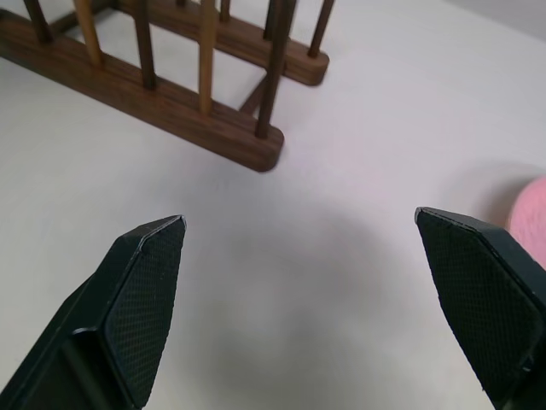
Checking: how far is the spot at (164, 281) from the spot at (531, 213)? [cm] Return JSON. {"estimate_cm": 22.5}
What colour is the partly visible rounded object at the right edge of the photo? Pink
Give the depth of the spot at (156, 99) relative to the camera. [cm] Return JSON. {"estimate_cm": 20.6}
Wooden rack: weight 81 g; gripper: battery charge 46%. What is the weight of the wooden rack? 81 g
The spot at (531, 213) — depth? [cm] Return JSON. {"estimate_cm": 20.7}
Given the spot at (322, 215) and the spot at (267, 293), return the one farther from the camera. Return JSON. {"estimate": "spot at (322, 215)"}
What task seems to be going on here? The gripper may be about to put something in the wooden rack or take something from it, but the photo doesn't make the task clear.
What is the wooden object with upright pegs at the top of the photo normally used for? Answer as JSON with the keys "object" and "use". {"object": "wooden rack", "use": "holding things such as plates upright"}
